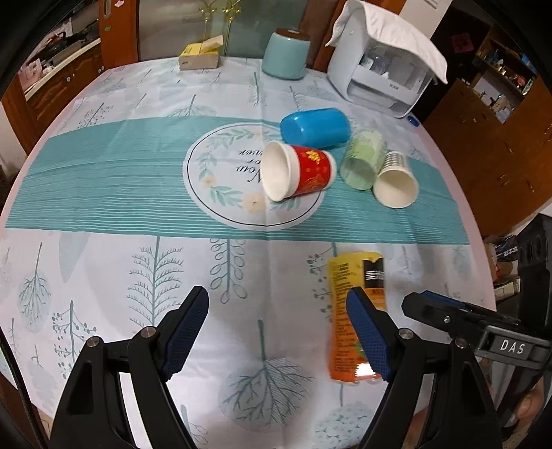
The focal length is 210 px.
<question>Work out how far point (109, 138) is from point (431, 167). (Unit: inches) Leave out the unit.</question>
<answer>28</answer>
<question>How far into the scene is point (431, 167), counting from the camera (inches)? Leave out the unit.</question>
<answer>17</answer>
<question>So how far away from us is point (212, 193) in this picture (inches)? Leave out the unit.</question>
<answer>10</answer>
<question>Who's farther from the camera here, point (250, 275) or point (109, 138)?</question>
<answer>point (109, 138)</answer>
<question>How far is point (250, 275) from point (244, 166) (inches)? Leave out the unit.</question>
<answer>6</answer>
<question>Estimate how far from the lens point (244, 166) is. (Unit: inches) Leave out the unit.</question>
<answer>11</answer>
